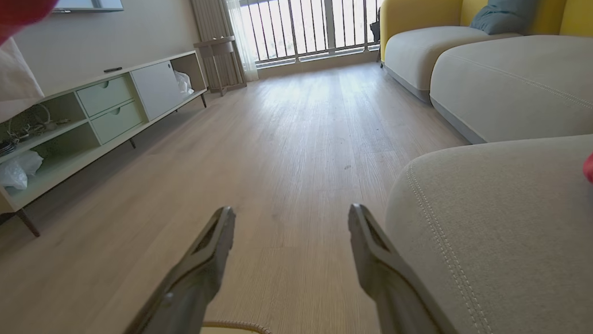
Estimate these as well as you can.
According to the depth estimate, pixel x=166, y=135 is 203.7 cm from the camera.
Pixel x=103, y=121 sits 141.8 cm from the camera.
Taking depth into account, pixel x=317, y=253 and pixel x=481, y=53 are 98.1 cm apart.
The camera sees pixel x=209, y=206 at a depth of 110.0 cm.
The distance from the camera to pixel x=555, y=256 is 24.2 cm.
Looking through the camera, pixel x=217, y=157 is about 152.4 cm away.
